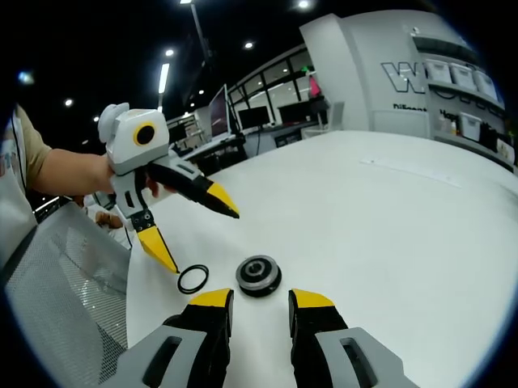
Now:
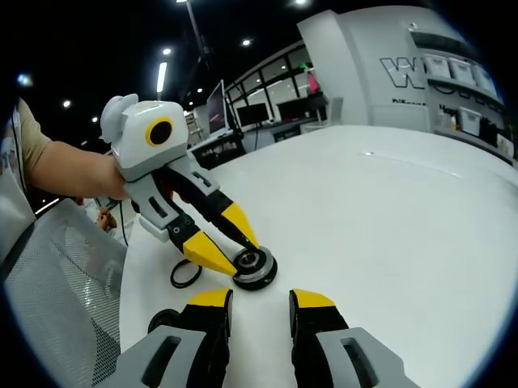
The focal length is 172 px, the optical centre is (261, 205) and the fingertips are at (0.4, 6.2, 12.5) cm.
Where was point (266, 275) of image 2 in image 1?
[271, 284]
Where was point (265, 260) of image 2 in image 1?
[271, 269]
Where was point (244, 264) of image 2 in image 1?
[251, 273]
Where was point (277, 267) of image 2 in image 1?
[281, 276]
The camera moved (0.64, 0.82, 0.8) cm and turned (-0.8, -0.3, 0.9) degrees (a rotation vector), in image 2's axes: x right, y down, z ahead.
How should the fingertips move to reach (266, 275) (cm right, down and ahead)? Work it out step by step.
Same point in image 1: (271, 284)
Lens distortion: small
Corrected for the turn = (271, 284) rotated by (0.8, 0.3, -0.9) degrees = (273, 281)
Shift in x = 273 - 266 = 7 px, too small to triangulate
Depth by eye: about 13.2 cm
Right of the camera: about 0.4 cm
Down from the camera: about 5.8 cm
Offset = (right, down, depth) - fingertips = (0.4, 5.8, 13.2) - (0.4, 6.2, 12.5) = (0.0, -0.4, 0.7) cm
Would closing now pinch that exact spot? maybe
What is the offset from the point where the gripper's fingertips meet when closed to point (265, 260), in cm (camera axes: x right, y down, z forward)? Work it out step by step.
Same point in image 1: (271, 269)
Lens distortion: small
Corrected for the turn = (271, 269) rotated by (0.8, 0.3, -0.9) degrees = (273, 266)
Shift in x = 273 - 265 = 8 px, too small to triangulate
Depth by eye: about 14.0 cm
Right of the camera: about 0.4 cm
Down from the camera: about 4.7 cm
Offset = (right, down, depth) - fingertips = (0.4, 4.7, 14.0) - (0.4, 6.2, 12.5) = (0.0, -1.5, 1.5) cm
Would closing now pinch that exact spot? maybe
